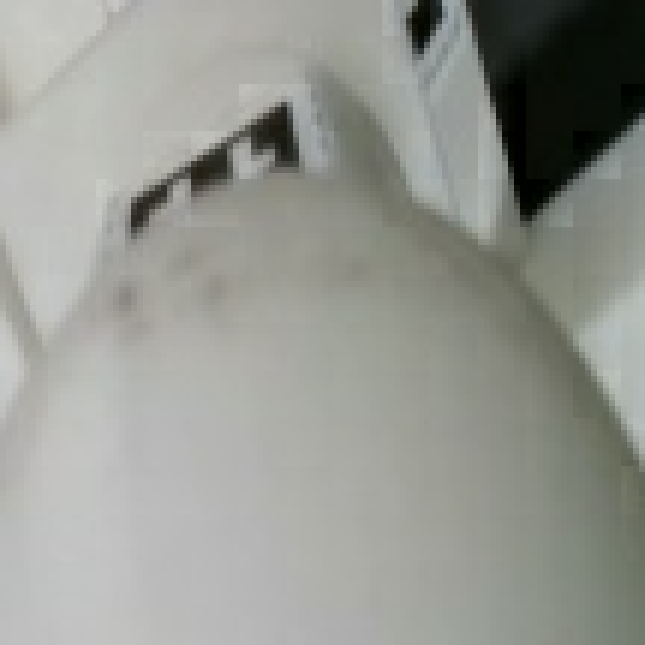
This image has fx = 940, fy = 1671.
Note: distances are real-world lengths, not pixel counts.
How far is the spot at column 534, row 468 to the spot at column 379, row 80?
approx. 7.1cm
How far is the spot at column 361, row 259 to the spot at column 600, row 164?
approx. 14.9cm
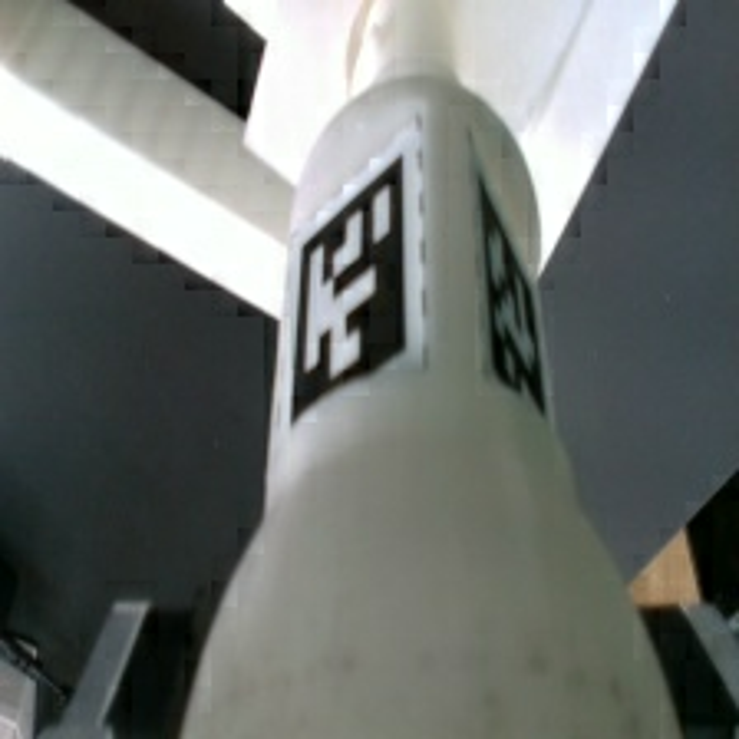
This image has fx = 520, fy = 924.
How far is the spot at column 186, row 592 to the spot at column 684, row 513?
approx. 30.0cm
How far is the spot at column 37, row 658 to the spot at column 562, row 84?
approx. 43.5cm
